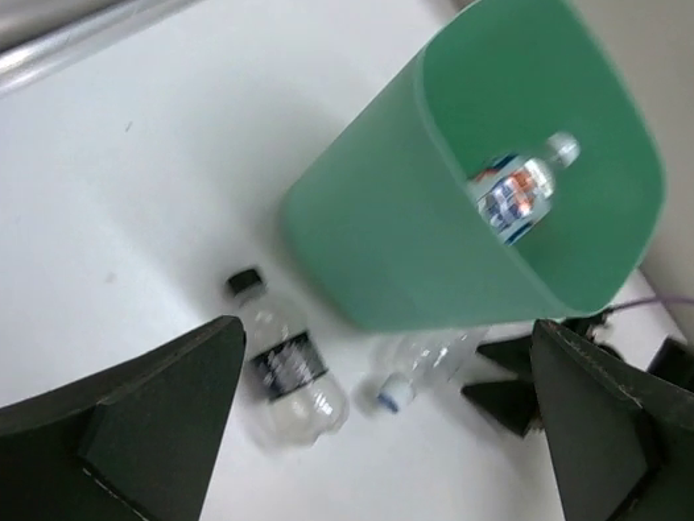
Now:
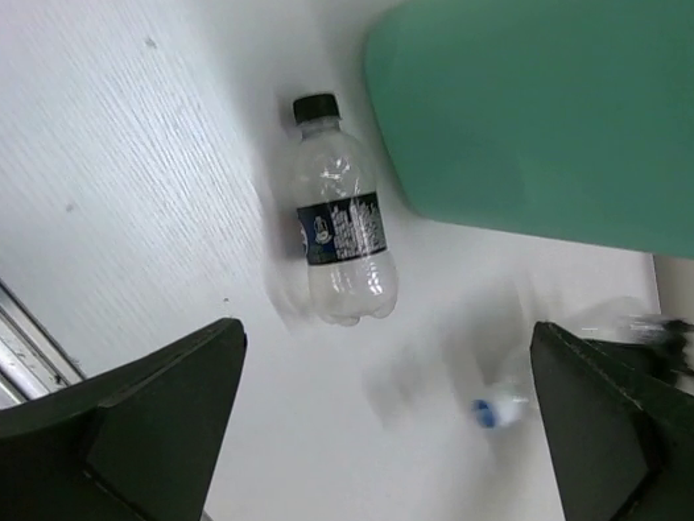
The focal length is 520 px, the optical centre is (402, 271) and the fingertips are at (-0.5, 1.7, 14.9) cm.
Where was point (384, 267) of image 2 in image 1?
[329, 387]
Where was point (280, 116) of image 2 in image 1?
[221, 293]
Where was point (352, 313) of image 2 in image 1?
[311, 433]
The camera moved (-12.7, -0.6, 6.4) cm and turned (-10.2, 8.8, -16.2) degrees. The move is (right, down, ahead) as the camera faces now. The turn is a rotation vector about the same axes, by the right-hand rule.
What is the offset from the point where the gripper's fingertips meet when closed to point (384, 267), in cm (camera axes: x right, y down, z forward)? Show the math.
In image 1: (329, 387)
Lens distortion: small
With the camera's turn undone = (329, 387) rotated by (10.2, -8.8, 16.2) degrees = (231, 260)
Shift in x = 231 - 384 = -153 px
Pixels from centre = 231 - 402 = -171 px
Depth = (focal length × move right - pixels from centre × move ahead) / shift = (520 × (-12.7) - (-171) × 6.4) / (-153) = (-6604 - (-1094.4)) / (-153) = -5509.6 / (-153) = 36.0 cm
Right of the camera = (x - centre x) × depth / focal length = (384 - 402) × 36.0 / 520 = -1.2 cm
Down from the camera = (y - centre y) × depth / focal length = (267 - 271) × 36.0 / 520 = -0.3 cm
Offset = (right, down, depth) - fingertips = (-1.2, -0.3, 36.0) - (-0.5, 1.7, 14.9) = (-0.7, -2.0, 21.1) cm
Between the fingers? no
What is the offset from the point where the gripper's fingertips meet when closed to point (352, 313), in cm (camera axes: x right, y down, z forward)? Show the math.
In image 1: (311, 433)
Lens distortion: small
With the camera's turn undone = (311, 433) rotated by (10.2, -8.8, 16.2) degrees = (201, 299)
Shift in x = 201 - 352 = -151 px
Pixels from centre = 201 - 402 = -201 px
Depth = (focal length × move right - pixels from centre × move ahead) / shift = (520 × (-12.7) - (-201) × 6.4) / (-151) = (-6604 - (-1286.4)) / (-151) = -5317.6 / (-151) = 35.2 cm
Right of the camera = (x - centre x) × depth / focal length = (352 - 402) × 35.2 / 520 = -3.4 cm
Down from the camera = (y - centre y) × depth / focal length = (313 - 271) × 35.2 / 520 = 2.8 cm
Offset = (right, down, depth) - fingertips = (-3.4, 2.8, 35.2) - (-0.5, 1.7, 14.9) = (-2.9, 1.1, 20.3) cm
Between the fingers? no
